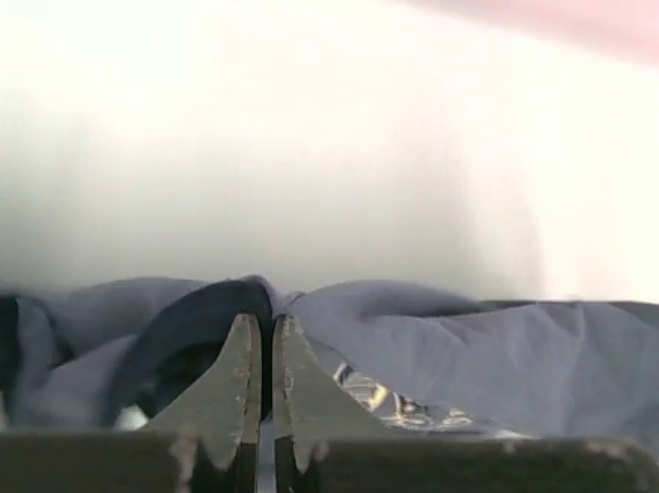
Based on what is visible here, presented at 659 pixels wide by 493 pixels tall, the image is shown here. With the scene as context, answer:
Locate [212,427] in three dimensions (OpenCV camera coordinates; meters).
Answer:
(-0.016, 0.025, 0.079)

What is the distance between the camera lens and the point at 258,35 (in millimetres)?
587

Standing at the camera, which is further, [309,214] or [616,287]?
[616,287]

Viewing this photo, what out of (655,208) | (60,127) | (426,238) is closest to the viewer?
(60,127)

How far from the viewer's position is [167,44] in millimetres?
543

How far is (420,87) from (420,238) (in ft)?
0.569

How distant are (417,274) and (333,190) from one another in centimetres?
11.8

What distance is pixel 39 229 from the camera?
0.452 m

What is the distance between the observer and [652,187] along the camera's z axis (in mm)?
776

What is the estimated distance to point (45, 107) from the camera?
0.480 meters

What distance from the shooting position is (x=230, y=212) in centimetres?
52.6

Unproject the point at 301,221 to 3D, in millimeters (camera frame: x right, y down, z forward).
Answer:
(-27, -23, 553)

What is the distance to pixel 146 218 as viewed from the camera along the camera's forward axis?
492 mm

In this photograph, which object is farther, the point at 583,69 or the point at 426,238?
the point at 583,69

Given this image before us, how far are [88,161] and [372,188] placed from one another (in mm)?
271

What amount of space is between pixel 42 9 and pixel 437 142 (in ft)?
1.337

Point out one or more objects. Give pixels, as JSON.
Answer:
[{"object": "cloth", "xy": [513, 361]}]

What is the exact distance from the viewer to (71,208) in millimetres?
468
